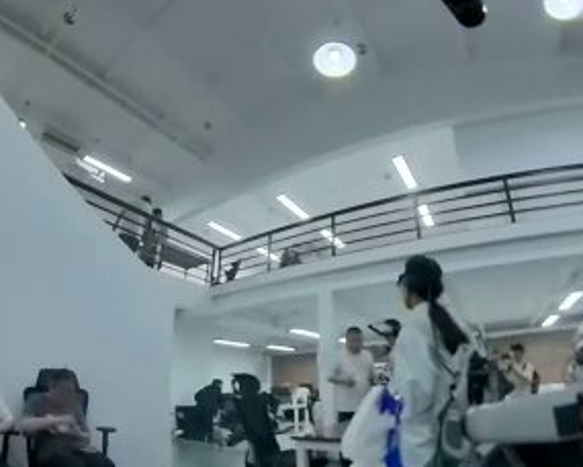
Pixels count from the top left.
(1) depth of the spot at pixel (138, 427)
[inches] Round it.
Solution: 86 in.
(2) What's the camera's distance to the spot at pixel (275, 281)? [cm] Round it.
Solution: 412 cm.
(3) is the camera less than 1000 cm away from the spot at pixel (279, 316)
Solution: Yes.
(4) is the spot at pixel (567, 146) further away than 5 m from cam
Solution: No.
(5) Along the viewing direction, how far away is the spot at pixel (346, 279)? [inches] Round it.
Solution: 141 in.
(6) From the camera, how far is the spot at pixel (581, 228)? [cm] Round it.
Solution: 232 cm.
